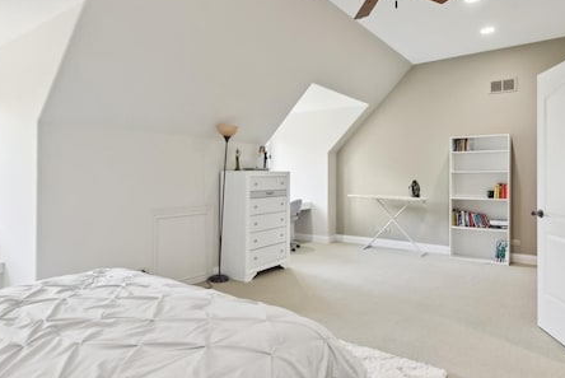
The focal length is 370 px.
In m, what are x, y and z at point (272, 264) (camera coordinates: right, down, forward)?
(-0.11, 0.85, 4.33)

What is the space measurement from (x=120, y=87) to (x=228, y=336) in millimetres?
2465

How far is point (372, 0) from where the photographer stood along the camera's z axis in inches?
106

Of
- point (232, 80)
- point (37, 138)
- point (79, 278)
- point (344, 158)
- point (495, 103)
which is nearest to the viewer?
point (79, 278)

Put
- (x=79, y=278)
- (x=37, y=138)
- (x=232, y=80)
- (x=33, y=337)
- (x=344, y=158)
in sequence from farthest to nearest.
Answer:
(x=344, y=158) → (x=232, y=80) → (x=37, y=138) → (x=79, y=278) → (x=33, y=337)

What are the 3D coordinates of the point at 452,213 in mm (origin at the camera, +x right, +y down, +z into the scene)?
(2311, 319, 5060)

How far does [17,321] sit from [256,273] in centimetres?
293

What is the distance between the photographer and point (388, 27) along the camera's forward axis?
4.11 m

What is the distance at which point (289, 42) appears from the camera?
364cm

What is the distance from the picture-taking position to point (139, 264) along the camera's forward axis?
3.45 m

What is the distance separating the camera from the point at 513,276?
4131 mm

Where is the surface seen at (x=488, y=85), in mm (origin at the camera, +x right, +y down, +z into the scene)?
(2751, -1385, 4892)

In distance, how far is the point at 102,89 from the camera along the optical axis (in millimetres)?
2881

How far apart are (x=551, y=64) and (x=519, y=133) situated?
0.89 m

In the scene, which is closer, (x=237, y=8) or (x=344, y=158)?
(x=237, y=8)

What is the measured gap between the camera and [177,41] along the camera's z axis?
9.65 feet

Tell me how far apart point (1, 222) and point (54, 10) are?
5.86 ft

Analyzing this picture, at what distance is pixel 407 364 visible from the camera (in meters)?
2.25

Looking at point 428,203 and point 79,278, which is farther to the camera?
point 428,203

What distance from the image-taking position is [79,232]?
3.03 metres

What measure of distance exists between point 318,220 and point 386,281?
2352mm

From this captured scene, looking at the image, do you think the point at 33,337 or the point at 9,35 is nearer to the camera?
the point at 33,337

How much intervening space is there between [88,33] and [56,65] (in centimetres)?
33
